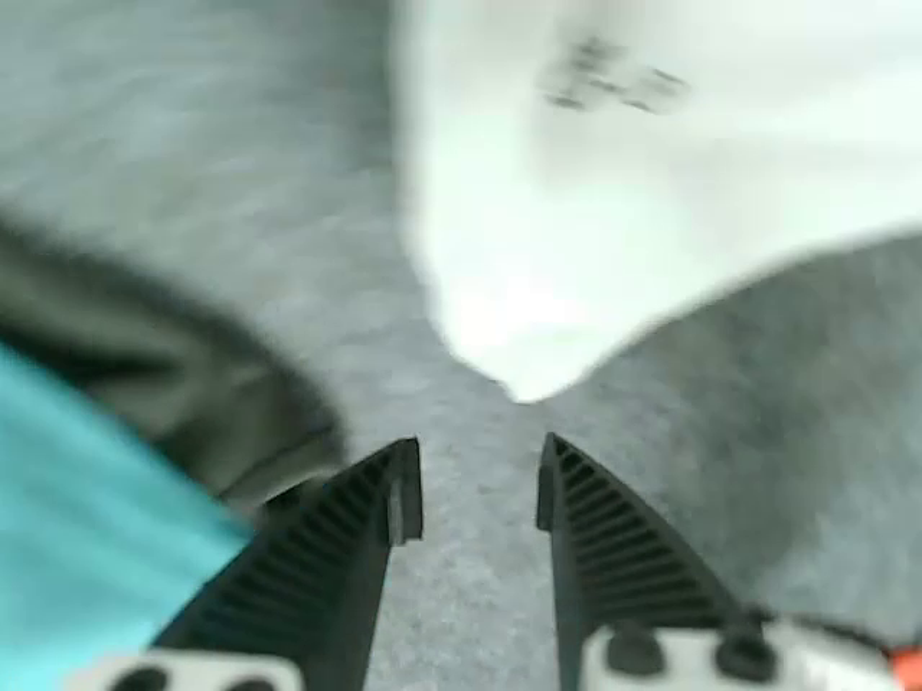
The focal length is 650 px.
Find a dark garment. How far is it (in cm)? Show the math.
Position in the image: (160, 375)
Edges: (116, 417), (203, 298)
Size in the image = sqrt((203 - 116)^2 + (417 - 298)^2) = 147 px
True size: about 3.9 cm
Distance = focal length * true size / size in the image = 650 * 3.9 / 147 = 17.2 cm
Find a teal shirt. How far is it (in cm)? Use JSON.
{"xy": [87, 520], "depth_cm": 16.0}
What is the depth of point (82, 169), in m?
0.171
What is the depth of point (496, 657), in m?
0.245
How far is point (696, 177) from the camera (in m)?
0.176
